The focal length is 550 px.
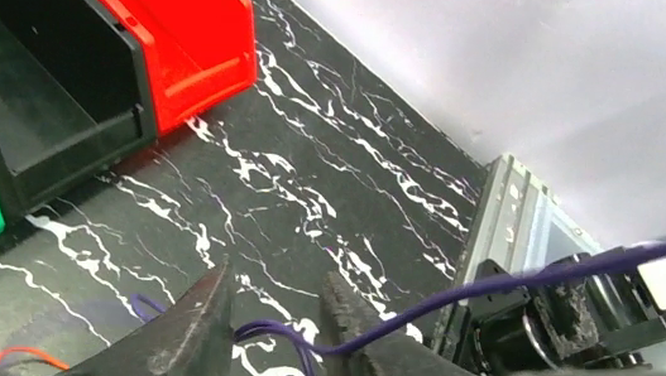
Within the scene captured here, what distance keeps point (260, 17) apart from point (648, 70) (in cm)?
39.5

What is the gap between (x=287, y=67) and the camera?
1.791 ft

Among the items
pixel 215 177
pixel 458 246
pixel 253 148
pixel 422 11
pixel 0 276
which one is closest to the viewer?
pixel 0 276

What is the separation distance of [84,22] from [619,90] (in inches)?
20.79

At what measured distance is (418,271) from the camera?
1.626 ft

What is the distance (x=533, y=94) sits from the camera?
0.64 metres

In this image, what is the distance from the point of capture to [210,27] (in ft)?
1.47

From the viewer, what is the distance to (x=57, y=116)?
1.185 ft

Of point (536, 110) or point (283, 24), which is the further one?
point (536, 110)

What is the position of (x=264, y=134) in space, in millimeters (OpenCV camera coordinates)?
(-60, -46, 476)

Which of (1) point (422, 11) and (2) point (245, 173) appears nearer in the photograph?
(2) point (245, 173)

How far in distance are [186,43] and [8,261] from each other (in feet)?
0.80

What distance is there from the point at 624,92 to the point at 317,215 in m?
0.37

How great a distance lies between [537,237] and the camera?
0.65m

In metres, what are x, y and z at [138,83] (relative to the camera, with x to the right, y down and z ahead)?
(-0.124, -0.066, 0.342)

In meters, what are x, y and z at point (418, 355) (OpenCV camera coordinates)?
(0.014, 0.027, 0.088)

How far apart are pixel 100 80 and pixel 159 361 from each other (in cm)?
31.9

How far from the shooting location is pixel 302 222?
445 millimetres

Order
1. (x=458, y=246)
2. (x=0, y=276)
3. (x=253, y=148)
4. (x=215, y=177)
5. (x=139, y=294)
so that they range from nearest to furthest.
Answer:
(x=0, y=276) < (x=139, y=294) < (x=215, y=177) < (x=253, y=148) < (x=458, y=246)

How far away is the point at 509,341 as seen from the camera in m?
0.45

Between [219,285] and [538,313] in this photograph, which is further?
[538,313]

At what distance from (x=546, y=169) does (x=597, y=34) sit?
0.566 ft

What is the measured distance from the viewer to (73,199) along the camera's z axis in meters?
0.34
